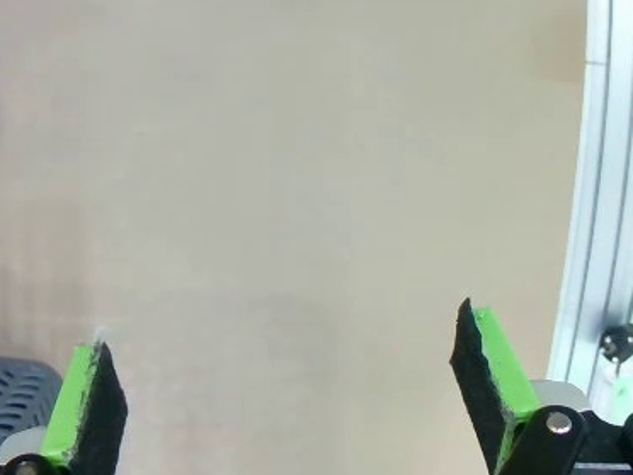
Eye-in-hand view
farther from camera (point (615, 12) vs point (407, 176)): point (615, 12)
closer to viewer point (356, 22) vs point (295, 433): point (356, 22)
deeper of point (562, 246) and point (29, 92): point (562, 246)
